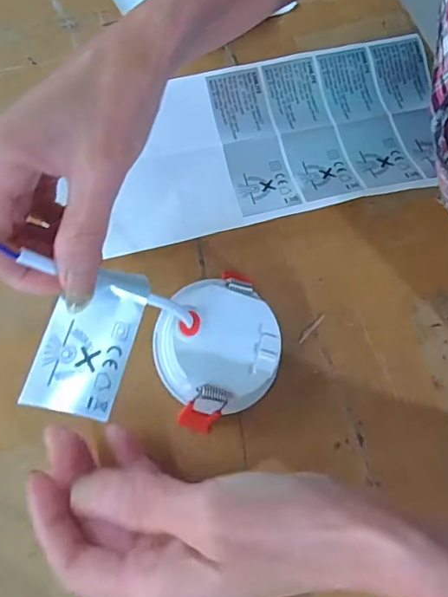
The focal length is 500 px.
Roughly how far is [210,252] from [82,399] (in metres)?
0.126

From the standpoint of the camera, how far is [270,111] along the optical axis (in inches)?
13.59

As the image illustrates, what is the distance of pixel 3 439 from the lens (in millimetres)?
287

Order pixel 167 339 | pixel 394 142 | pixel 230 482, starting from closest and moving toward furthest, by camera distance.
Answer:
pixel 230 482, pixel 167 339, pixel 394 142

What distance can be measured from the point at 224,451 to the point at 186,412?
3.1cm

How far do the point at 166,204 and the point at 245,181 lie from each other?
5.6 centimetres

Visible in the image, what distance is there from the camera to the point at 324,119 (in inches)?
13.55

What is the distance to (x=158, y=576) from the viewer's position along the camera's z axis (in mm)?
210

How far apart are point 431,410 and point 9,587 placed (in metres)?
0.233

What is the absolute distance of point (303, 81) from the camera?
34.6 centimetres

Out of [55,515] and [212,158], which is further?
[212,158]

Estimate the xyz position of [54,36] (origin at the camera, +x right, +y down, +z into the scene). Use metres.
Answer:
(-0.134, -0.205, 0.356)

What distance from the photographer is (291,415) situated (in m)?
0.299

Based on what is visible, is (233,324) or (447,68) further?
(233,324)

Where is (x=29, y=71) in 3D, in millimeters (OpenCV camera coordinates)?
(-147, -171, 348)

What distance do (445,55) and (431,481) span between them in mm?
219

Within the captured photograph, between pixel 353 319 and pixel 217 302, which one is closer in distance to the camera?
pixel 217 302

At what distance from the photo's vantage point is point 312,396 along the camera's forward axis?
0.985 feet

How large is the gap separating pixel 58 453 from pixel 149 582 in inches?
2.92

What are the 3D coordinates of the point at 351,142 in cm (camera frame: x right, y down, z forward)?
(9.1, -11.2, 34.1)

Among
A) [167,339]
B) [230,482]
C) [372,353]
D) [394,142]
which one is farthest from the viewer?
[394,142]

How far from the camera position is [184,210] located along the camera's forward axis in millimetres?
320

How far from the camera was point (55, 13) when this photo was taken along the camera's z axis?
365 mm
